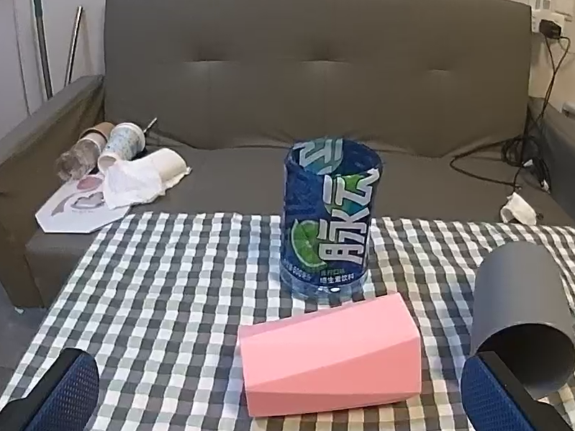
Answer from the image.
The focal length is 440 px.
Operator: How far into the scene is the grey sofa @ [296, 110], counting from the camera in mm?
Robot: 1091 mm.
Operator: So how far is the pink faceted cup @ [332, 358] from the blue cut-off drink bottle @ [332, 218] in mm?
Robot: 102 mm.
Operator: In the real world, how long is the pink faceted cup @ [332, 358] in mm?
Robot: 95 mm.
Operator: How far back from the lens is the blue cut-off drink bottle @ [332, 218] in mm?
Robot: 290 mm.
